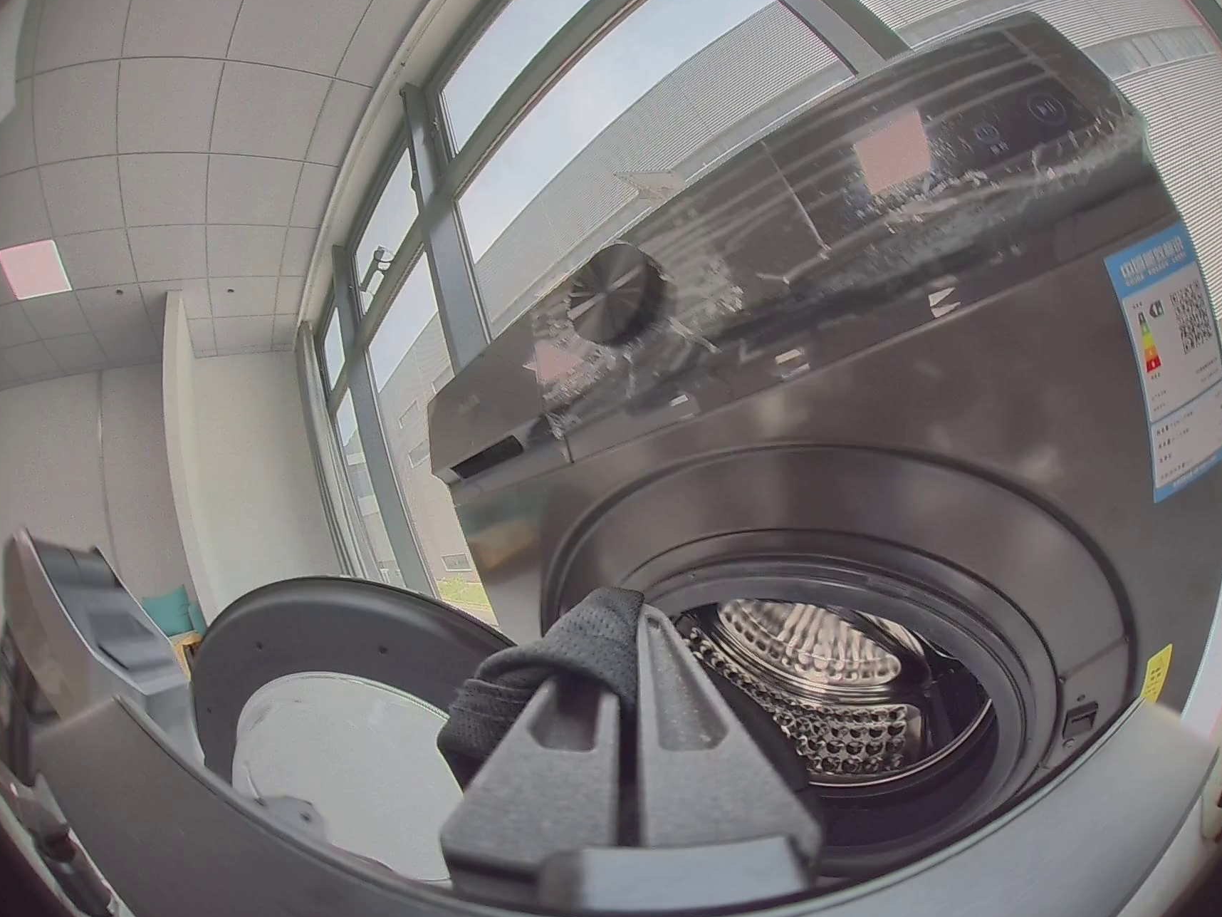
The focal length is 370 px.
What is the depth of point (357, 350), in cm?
230.0
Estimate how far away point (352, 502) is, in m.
2.81
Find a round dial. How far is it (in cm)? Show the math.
Position in the image: (617, 293)
Edges: (576, 332), (656, 260)
Span in pixels = √((656 - 576)² + (332 - 260)²) = 108 px
Real span ≈ 6.1 cm
Distance from the camera = focal length × real span / span in pixels = 370 × 6.1 / 108 = 20.9 cm
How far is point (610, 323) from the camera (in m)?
0.20
